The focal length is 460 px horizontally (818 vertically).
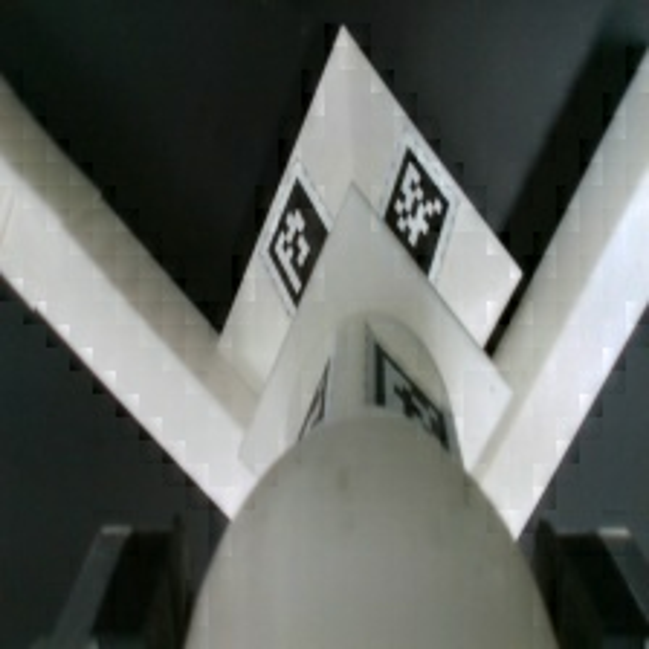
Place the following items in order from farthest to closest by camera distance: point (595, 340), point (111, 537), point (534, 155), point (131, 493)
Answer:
1. point (131, 493)
2. point (534, 155)
3. point (595, 340)
4. point (111, 537)

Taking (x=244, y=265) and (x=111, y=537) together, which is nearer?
(x=111, y=537)

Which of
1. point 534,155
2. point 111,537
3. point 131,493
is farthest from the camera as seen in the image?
point 131,493

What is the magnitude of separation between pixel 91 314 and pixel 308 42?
97 millimetres

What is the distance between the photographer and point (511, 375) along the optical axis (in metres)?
0.166

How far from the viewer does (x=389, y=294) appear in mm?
125

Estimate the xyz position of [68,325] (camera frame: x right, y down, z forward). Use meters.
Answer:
(-0.093, 0.001, 0.163)

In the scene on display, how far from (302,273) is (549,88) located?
10.2cm

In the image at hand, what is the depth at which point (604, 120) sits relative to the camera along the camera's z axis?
178 mm

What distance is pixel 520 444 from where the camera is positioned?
169 millimetres

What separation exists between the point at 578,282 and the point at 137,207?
6.53 inches

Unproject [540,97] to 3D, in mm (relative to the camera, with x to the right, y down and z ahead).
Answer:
(81, -48, 177)

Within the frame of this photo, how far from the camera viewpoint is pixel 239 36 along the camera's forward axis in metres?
0.173

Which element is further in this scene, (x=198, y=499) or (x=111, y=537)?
(x=198, y=499)

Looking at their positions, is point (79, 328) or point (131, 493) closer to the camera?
point (79, 328)

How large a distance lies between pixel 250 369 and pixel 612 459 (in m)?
0.161

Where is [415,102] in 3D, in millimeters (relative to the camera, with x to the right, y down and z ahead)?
(34, -47, 177)

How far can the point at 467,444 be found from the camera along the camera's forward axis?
0.438ft

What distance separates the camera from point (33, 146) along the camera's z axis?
17.1cm

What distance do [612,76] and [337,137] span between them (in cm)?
10.6

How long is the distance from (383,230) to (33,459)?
17.6 centimetres

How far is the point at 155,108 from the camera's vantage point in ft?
0.585

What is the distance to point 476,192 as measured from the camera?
18.3 cm
